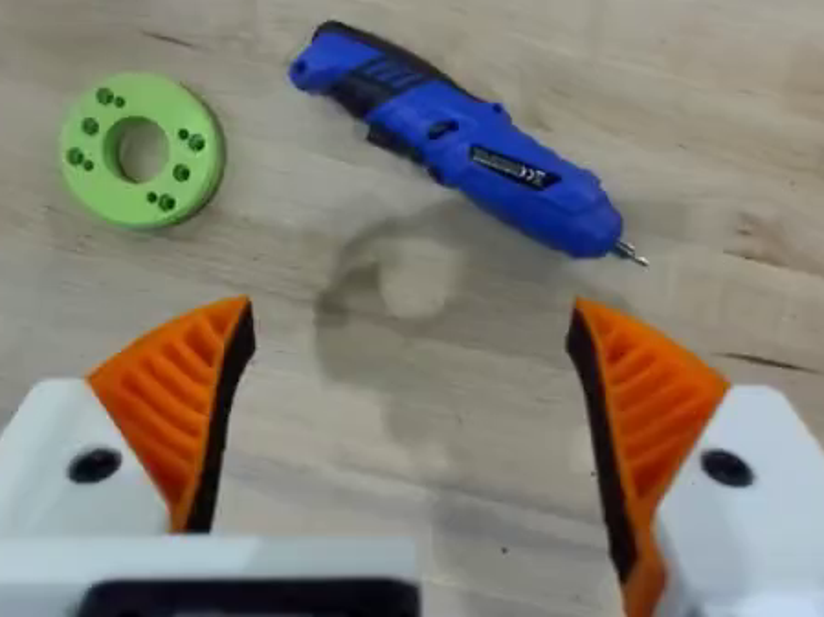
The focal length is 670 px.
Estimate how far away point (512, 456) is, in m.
0.41
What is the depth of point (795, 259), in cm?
40.8
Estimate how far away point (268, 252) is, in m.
0.40
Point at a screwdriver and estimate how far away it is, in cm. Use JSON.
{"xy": [461, 136], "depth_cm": 36.1}
